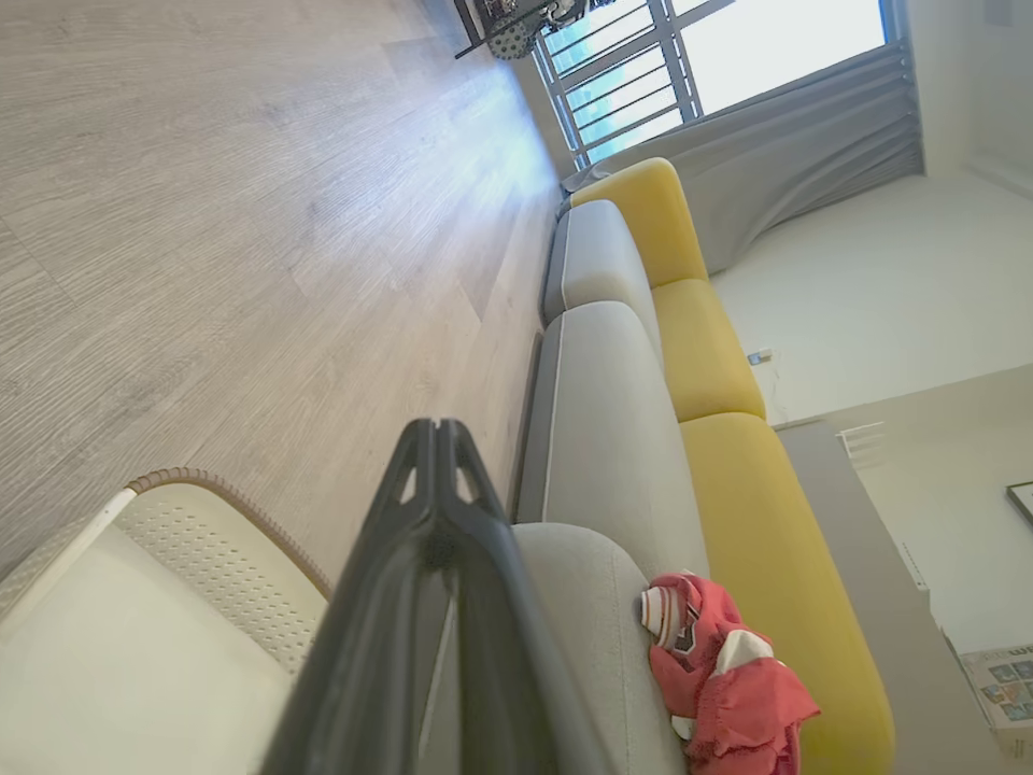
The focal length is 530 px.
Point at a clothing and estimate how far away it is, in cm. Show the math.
Pixel: (733, 690)
Edges: (665, 700), (773, 657)
Size in the image = √((773 − 665)² + (700 − 657)²) = 116 px
Real size ≈ 12.3 cm
Distance = focal length × real size / size in the image = 530 × 12.3 / 116 = 56.2 cm
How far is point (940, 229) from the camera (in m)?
2.670
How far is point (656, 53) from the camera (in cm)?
325.7
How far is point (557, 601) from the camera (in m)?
0.630
